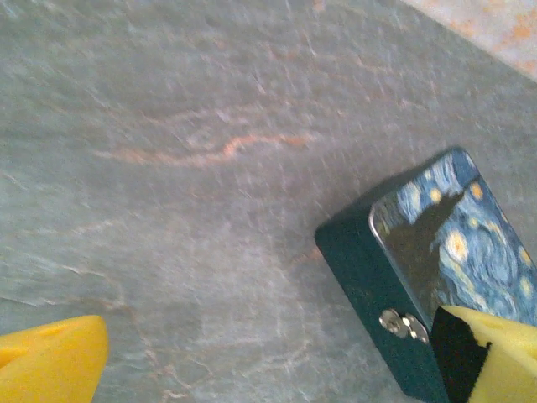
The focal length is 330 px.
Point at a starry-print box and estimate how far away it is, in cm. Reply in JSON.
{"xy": [428, 241], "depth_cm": 22.9}
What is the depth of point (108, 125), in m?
0.235
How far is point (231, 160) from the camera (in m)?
0.267
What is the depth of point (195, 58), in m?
0.276
